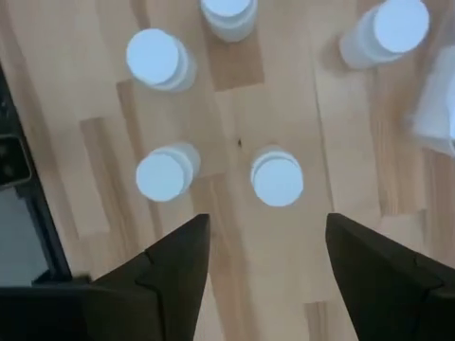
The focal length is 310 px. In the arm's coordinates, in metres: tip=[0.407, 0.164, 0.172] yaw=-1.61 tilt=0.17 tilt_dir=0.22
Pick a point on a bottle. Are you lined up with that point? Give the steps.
Bottle: at (278, 181)
Where the gripper would land: (262, 168)
Error right in the image ~ 0.011 m
Error up in the image ~ -0.009 m
Image right, in the arm's axes = (cos(yaw), sin(yaw)) = (cos(-1.61), sin(-1.61)) = (-0.039, -0.999)
Image up, in the arm's axes = (-sin(yaw), cos(yaw)) = (0.999, -0.039)
Move = error right * image right + error up * image up = 0.011 * (-0.039, -0.999) + (-0.009) * (0.999, -0.039) = (-0.009, -0.011) m
Target = tip + move = (0.407, 0.164) + (-0.009, -0.011) = (0.398, 0.153) m
Length of the move = sqrt((-0.009)**2 + (-0.011)**2) = 0.014 m
Lined up (within 0.02 m)? 0.014 < 0.02, so yes
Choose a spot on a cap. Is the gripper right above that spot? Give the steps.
Cap: at (154, 51)
Where the gripper would land: (262, 168)
Error right in the image ~ -0.073 m
Error up in the image ~ 0.079 m
Image right, in the arm's axes = (cos(yaw), sin(yaw)) = (cos(-1.61), sin(-1.61)) = (-0.039, -0.999)
Image up, in the arm's axes = (-sin(yaw), cos(yaw)) = (0.999, -0.039)
Move = error right * image right + error up * image up = -0.073 * (-0.039, -0.999) + 0.079 * (0.999, -0.039) = (0.082, 0.070) m
Target = tip + move = (0.407, 0.164) + (0.082, 0.070) = (0.489, 0.234) m
Length of the move = sqrt(0.082**2 + 0.070**2) = 0.108 m
Lined up (within 0.02 m)? 0.108 >= 0.02, so no
